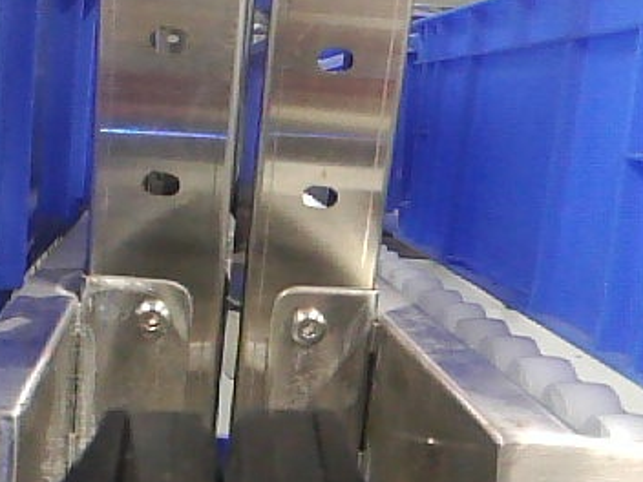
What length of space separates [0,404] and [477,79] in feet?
1.318

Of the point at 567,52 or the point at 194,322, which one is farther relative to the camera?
the point at 567,52

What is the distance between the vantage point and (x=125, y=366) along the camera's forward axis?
1.054 ft

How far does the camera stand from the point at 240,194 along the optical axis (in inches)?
12.36

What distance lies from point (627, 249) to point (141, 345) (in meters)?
0.181

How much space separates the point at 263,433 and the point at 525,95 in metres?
0.390

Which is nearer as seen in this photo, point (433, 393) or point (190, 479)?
point (190, 479)

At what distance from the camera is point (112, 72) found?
0.899ft

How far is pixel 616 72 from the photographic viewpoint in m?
0.365

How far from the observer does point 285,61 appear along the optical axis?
0.295 meters

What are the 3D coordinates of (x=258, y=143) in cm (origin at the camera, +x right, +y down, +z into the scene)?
(-2.1, -3.4, 30.9)

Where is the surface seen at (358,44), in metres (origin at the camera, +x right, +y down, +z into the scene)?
(0.012, -0.063, 0.293)

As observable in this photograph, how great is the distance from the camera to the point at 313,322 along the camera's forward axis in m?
0.326

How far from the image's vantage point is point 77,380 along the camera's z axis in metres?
0.304

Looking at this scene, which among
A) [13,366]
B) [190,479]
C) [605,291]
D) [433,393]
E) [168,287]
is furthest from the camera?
[605,291]

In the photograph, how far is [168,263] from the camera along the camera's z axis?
29.8 cm

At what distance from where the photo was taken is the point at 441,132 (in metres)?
0.603

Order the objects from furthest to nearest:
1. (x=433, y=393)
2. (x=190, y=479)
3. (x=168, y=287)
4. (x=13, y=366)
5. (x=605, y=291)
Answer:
1. (x=605, y=291)
2. (x=168, y=287)
3. (x=433, y=393)
4. (x=13, y=366)
5. (x=190, y=479)

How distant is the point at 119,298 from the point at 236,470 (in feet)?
0.754

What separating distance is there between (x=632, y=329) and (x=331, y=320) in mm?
110

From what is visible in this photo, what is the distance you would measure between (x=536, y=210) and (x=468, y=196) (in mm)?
108

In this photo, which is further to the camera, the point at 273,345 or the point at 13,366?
the point at 273,345

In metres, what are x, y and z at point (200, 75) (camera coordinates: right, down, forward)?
(-0.037, -0.051, 0.275)
